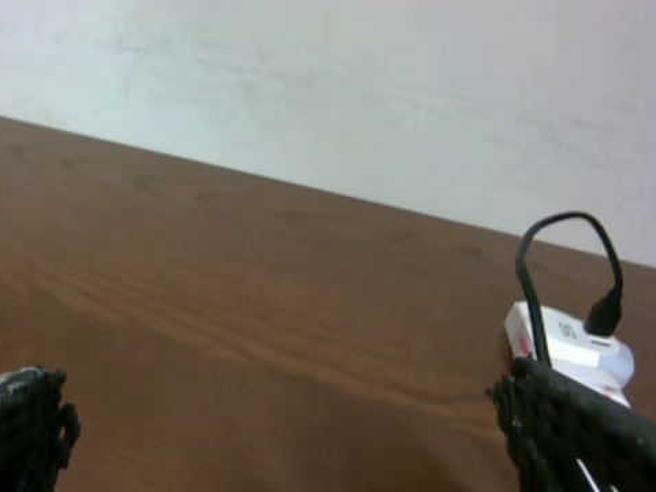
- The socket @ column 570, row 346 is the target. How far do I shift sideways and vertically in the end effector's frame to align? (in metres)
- It's 0.211 m to the right and 0.124 m down in the gripper's frame.
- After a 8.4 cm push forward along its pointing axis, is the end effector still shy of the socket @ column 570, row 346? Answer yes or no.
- yes
